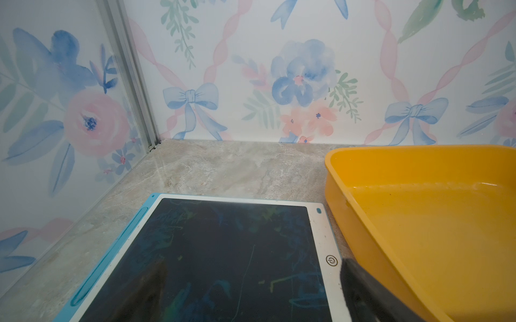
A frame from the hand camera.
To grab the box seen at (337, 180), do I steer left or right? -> right
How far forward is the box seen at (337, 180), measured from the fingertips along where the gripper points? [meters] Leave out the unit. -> 0.129
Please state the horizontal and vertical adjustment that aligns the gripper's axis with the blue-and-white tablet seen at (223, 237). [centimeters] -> left: 4.0 and down: 9.9
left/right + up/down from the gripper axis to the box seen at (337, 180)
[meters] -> right: 0.104 and down: 0.032
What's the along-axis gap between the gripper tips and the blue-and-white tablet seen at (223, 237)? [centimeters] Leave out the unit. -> 10.7
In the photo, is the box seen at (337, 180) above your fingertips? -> yes
